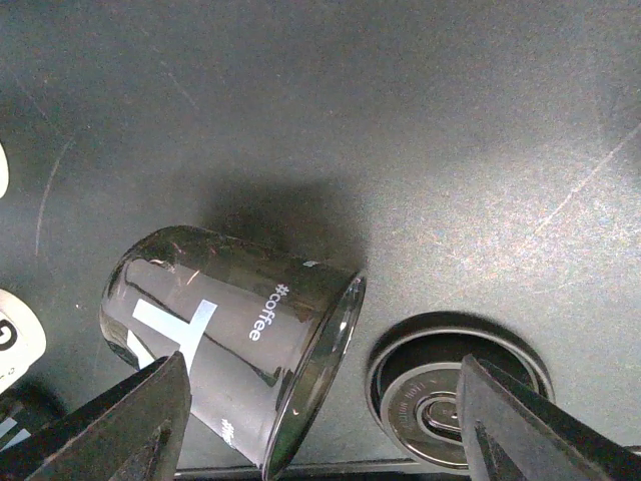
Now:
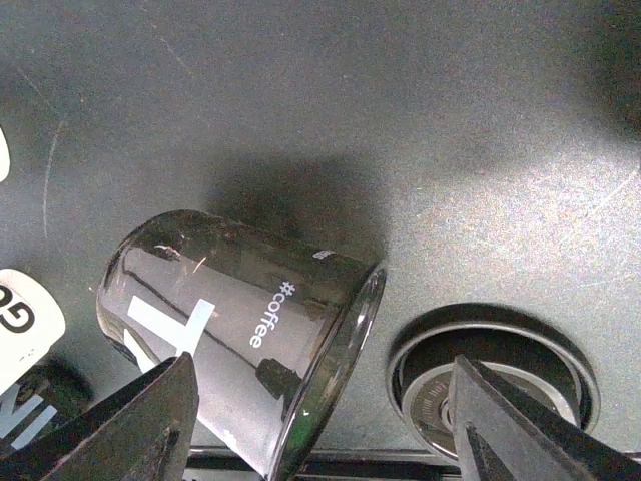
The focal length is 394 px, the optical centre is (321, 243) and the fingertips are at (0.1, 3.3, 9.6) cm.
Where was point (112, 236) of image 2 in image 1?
[105, 254]
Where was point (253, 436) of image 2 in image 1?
[249, 425]
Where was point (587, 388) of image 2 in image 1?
[543, 387]
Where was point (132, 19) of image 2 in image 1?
[141, 56]
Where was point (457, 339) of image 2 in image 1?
[428, 343]
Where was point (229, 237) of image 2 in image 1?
[226, 249]
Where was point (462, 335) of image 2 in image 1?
[433, 340]
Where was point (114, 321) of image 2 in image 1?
[115, 328]
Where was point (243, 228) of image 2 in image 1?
[238, 241]
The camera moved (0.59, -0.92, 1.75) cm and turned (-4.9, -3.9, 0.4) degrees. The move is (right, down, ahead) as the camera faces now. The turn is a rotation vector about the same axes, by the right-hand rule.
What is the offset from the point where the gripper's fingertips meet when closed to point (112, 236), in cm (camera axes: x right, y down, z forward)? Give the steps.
Same point in image 1: (105, 254)
Lens distortion: small
With the camera's turn undone = (105, 254) rotated by (4.9, 3.9, -0.4) degrees = (138, 222)
Disparity in x = 138 - 112 = 26 px
Pixels from centre = 138 - 321 = -183 px
Depth = (focal length * move right - pixels from centre * move ahead) / disparity = (394 * 0.59 - (-183) * 1.75) / 26 = (232.46 - (-320.25)) / 26 = 552.71 / 26 = 21.3 cm
Right of the camera ~ -11.5 cm
Down from the camera ~ -0.3 cm
From the fingertips = (right, down, depth) - fingertips = (-11.5, -0.3, 21.3) - (0.1, 3.3, 9.6) = (-11.6, -3.6, 11.7) cm
Between the fingers? no
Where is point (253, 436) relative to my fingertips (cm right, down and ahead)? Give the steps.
Same point in image 1: (249, 425)
Lens distortion: small
With the camera's turn undone = (249, 425) rotated by (4.9, 3.9, -0.4) degrees = (280, 384)
Disparity in y = 384 - 436 = -52 px
Pixels from centre = 384 - 243 = 141 px
Depth = (focal length * move down - pixels from centre * move ahead) / disparity = (394 * (-0.92) - 141 * 1.75) / (-52) = (-362.48 - 246.75) / (-52) = -609.23 / (-52) = 11.7 cm
Right of the camera = (x - centre x) * depth / focal length = (253 - 321) * 11.7 / 394 = -2.0 cm
Down from the camera = (y - centre y) * depth / focal length = (436 - 243) * 11.7 / 394 = 5.7 cm
From the fingertips = (right, down, depth) - fingertips = (-2.0, 5.7, 11.7) - (0.1, 3.3, 9.6) = (-2.1, 2.4, 2.1) cm
Between the fingers? no
